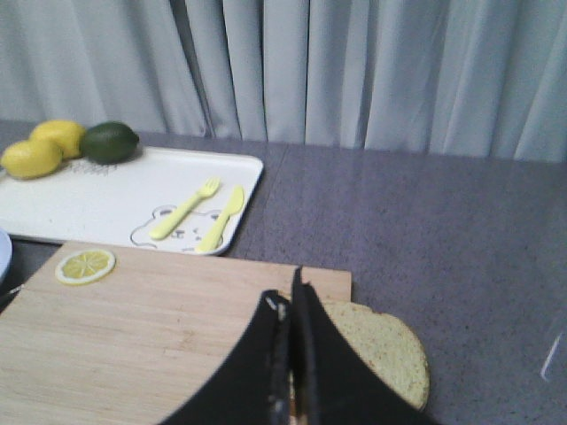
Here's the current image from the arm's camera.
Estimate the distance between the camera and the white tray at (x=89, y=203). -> Approximately 23.7 inches.
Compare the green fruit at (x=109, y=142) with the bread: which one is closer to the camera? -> The bread.
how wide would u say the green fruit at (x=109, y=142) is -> Approximately 3.4 inches.
